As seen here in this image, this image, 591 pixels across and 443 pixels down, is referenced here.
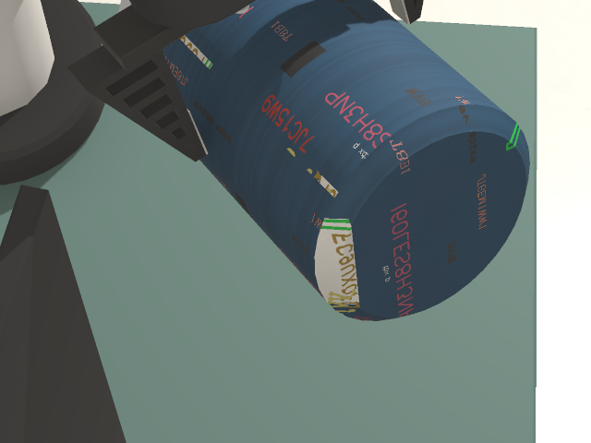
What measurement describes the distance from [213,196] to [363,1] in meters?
0.423

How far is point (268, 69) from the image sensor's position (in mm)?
508

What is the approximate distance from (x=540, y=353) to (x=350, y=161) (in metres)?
1.437

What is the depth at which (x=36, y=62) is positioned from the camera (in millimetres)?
914

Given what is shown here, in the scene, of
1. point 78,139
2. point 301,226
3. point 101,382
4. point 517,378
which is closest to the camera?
point 301,226

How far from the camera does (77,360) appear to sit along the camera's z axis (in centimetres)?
51.4

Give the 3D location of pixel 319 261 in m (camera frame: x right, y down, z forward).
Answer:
(0.008, 0.012, 0.487)

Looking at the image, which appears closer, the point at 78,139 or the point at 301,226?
the point at 301,226

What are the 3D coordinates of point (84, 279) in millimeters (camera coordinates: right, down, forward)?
(-124, 34, 920)

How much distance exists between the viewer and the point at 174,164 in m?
0.954

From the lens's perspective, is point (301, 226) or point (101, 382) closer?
point (301, 226)

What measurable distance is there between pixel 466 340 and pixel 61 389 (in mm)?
437

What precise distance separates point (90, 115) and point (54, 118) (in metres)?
0.027

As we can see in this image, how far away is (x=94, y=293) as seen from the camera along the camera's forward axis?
3.005ft

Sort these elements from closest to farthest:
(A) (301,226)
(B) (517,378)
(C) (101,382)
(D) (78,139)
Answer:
1. (A) (301,226)
2. (C) (101,382)
3. (B) (517,378)
4. (D) (78,139)

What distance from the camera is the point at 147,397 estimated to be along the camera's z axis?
2.909 ft

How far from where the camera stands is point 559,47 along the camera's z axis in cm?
206.9

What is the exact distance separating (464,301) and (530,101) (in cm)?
14.4

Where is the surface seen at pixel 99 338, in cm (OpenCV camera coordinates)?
(-11.3, 6.7, 90.3)

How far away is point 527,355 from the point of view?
89.7 cm

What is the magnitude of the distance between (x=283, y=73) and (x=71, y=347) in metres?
0.111

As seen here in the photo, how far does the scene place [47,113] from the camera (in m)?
0.931

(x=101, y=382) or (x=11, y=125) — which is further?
(x=11, y=125)
